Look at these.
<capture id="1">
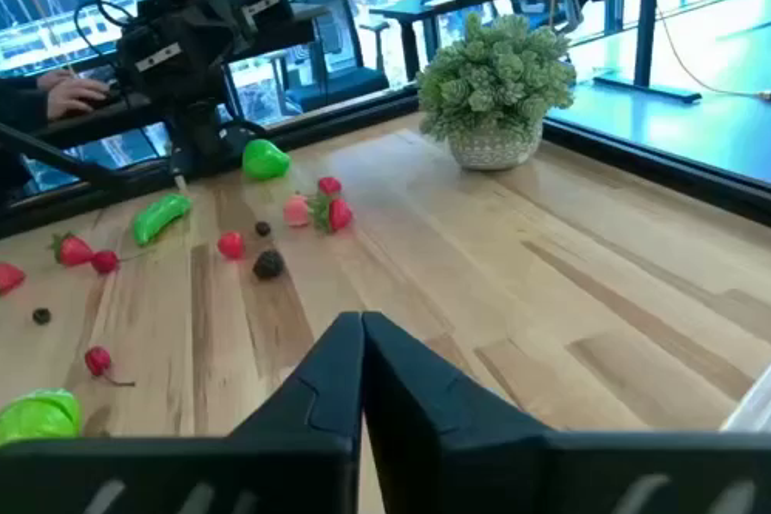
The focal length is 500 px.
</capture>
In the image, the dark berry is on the left.
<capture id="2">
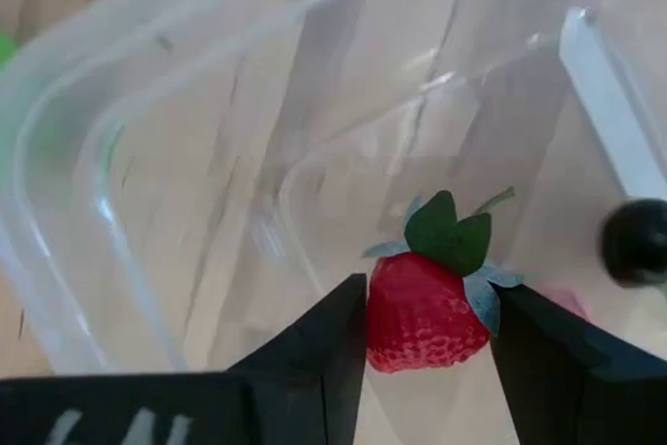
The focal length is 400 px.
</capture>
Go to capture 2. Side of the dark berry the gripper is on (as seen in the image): left
